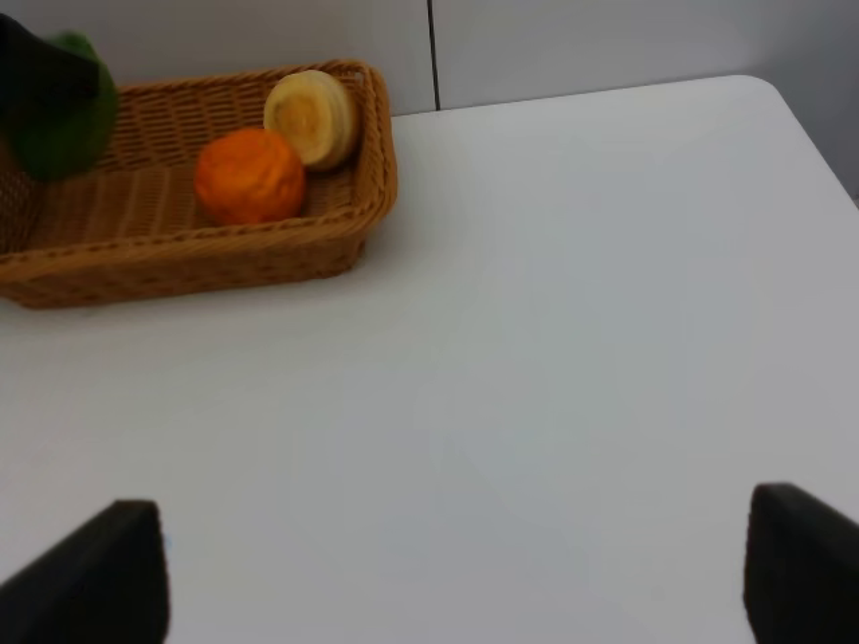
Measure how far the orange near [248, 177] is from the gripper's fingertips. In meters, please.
About 0.444 m.
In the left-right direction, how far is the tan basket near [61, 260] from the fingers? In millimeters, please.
Left: 217 mm.
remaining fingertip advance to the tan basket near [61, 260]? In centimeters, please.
About 35.8 cm.
